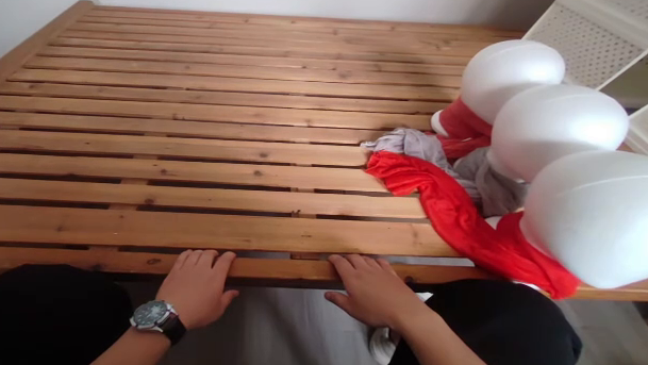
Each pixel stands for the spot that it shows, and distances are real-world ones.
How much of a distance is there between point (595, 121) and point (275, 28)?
1008 millimetres

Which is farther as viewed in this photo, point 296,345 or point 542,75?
point 296,345

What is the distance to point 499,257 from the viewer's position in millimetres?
613

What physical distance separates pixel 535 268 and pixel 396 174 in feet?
0.93

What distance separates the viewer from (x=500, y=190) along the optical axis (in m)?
0.71

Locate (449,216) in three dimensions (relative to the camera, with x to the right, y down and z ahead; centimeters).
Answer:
(22.4, 7.7, 68.1)

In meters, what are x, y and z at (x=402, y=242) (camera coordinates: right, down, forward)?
(0.132, 0.135, 0.644)

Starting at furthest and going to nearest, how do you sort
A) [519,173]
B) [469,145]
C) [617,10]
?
[617,10], [469,145], [519,173]

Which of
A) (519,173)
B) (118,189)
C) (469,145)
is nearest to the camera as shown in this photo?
(118,189)

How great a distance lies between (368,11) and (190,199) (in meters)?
1.29

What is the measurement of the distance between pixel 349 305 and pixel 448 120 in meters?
0.59

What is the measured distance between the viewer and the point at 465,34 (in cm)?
133.1

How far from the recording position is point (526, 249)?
58.6cm

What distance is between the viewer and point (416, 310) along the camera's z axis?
1.502 ft

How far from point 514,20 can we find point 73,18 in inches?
70.66

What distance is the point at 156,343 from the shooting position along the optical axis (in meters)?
0.38

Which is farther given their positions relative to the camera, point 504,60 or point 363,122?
point 363,122

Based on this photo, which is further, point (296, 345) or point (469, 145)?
point (296, 345)

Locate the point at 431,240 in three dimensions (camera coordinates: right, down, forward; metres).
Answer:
(0.183, 0.132, 0.659)

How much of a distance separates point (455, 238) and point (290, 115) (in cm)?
49.7

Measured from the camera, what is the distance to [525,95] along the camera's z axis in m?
0.60

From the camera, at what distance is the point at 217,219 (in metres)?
0.60

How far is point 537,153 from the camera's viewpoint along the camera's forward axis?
24.80 inches
